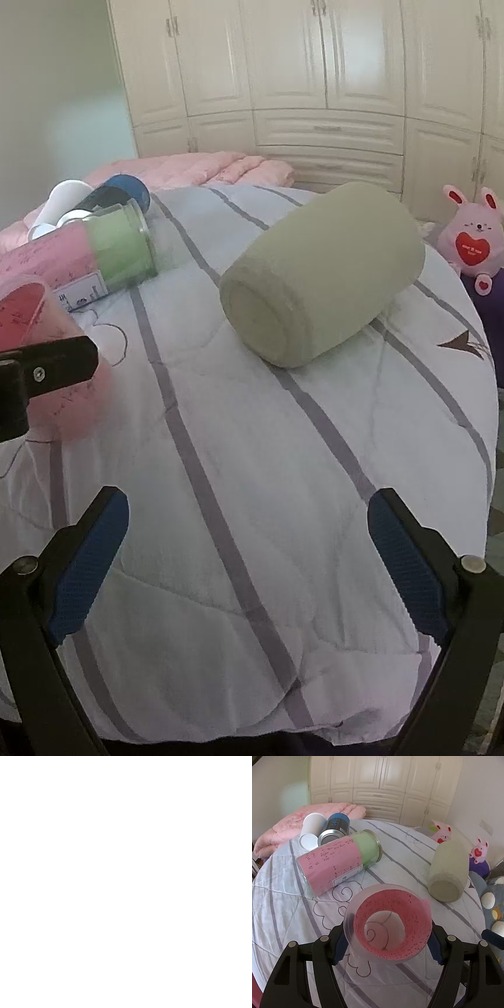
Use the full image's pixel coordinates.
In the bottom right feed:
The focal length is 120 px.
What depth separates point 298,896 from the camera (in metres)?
0.17

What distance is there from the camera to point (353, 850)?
168 mm

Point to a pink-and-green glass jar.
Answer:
[339,862]

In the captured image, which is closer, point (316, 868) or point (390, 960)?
point (390, 960)

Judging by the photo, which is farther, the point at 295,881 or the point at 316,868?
the point at 295,881

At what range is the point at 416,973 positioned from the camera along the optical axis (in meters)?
0.11

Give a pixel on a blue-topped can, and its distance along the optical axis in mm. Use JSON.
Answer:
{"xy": [335, 828], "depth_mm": 212}

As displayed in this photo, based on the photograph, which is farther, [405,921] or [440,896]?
[440,896]

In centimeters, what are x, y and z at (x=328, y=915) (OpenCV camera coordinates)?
(-6.9, 4.7, 15.2)

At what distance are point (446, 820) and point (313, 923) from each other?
2.21 m

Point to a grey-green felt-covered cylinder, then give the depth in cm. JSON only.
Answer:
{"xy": [450, 870], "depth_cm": 15.2}

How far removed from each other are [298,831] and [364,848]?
0.79 metres

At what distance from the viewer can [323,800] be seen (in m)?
1.51

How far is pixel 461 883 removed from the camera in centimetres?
14.4

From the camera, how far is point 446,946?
0.07 metres

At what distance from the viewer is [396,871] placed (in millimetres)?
223

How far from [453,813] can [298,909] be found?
208.4 cm

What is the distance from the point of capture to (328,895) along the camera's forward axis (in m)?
0.17

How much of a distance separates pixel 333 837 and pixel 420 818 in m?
1.90

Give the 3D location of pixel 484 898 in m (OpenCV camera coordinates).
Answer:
(0.562, 0.088, 0.439)

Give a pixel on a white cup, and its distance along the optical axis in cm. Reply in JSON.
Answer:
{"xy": [312, 831], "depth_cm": 22.0}
